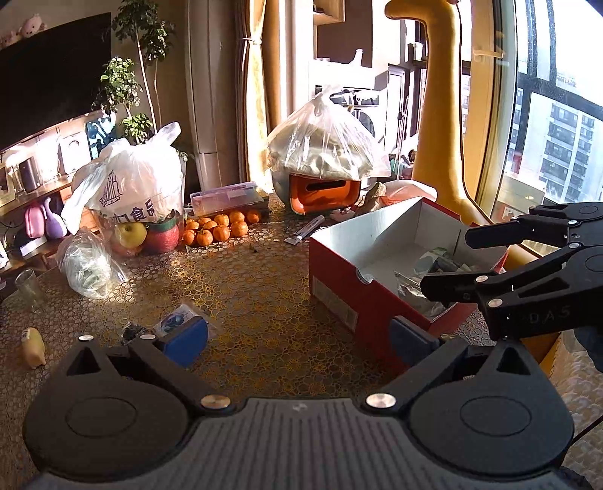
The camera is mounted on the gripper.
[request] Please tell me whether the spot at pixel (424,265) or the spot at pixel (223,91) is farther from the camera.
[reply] The spot at pixel (223,91)
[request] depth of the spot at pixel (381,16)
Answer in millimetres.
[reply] Approx. 1619mm
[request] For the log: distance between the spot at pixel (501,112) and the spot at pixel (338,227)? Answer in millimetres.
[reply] Approx. 888mm
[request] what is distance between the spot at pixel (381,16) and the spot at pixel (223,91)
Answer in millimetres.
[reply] Approx. 1483mm
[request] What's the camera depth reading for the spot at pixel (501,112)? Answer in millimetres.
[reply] Approx. 738mm
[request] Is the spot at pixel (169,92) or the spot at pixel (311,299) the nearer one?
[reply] The spot at pixel (311,299)
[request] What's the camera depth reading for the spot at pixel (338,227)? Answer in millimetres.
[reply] Approx. 420mm
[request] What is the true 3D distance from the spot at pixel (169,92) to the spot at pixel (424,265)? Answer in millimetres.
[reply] Approx. 1745mm
